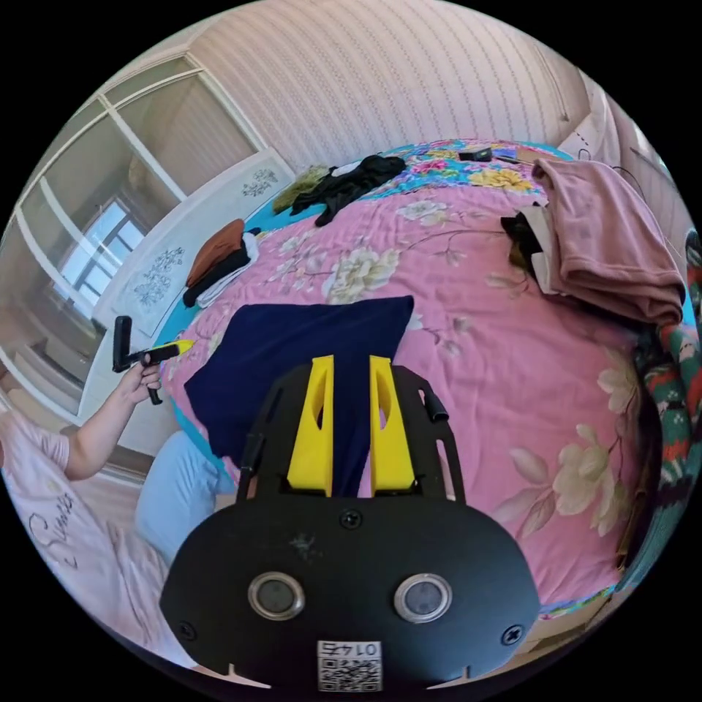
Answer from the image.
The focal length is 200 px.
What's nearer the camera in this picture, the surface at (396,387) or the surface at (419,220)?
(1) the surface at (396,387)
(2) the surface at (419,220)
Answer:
(1)
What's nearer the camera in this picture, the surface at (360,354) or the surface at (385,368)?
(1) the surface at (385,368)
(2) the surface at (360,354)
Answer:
(1)
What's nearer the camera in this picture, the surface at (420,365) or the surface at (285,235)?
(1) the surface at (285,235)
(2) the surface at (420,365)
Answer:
(2)
